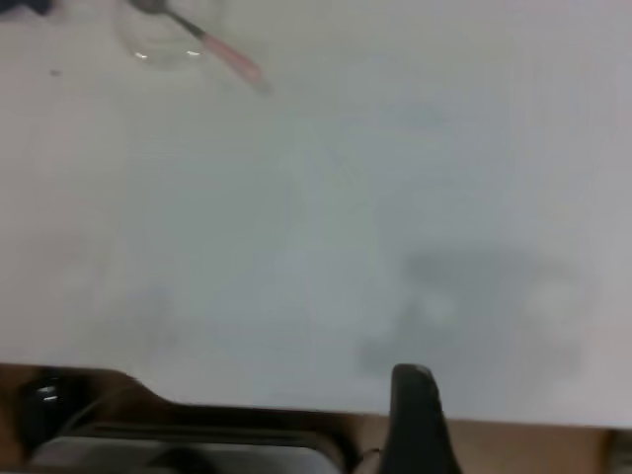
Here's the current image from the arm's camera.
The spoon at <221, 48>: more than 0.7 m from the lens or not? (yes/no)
No.
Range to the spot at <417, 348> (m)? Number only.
0.467
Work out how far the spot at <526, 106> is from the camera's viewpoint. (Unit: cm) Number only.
46.3
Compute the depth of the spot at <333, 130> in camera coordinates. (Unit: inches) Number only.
18.7
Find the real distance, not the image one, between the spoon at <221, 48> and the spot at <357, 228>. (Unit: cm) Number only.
18.0
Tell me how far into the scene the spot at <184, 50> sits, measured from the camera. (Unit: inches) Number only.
19.1
